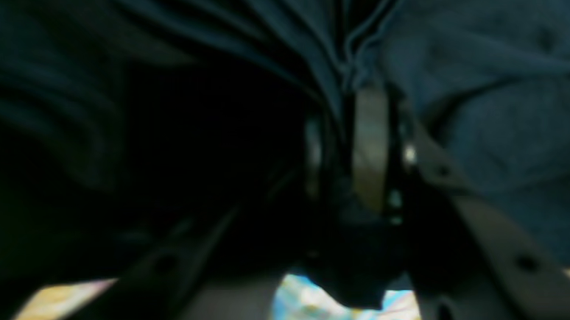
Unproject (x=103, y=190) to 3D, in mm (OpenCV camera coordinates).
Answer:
(-63, 10, 157)

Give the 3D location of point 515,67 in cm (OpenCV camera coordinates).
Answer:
(9.3, -3.7, 14.6)

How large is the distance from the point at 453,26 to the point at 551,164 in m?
0.07

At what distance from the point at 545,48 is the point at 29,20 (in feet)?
0.62

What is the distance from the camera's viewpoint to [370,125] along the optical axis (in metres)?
0.10

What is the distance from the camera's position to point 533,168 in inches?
5.99

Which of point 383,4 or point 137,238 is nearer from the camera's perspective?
point 383,4

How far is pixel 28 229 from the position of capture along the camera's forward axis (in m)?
0.16

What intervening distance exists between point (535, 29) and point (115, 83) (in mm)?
160

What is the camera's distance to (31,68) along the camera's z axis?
5.69 inches

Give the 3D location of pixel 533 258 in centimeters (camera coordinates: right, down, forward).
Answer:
(4.1, 1.7, 6.1)

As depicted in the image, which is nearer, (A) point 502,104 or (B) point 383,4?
(B) point 383,4

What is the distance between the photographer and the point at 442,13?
5.59 inches

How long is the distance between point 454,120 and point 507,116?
0.077ft

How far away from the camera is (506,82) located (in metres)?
0.15

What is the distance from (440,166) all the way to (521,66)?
0.09 meters

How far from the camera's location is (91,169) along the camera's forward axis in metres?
0.15

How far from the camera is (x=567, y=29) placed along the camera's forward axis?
14.5 centimetres

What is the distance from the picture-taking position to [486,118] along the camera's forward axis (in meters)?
0.15

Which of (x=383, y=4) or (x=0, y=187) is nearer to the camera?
(x=383, y=4)
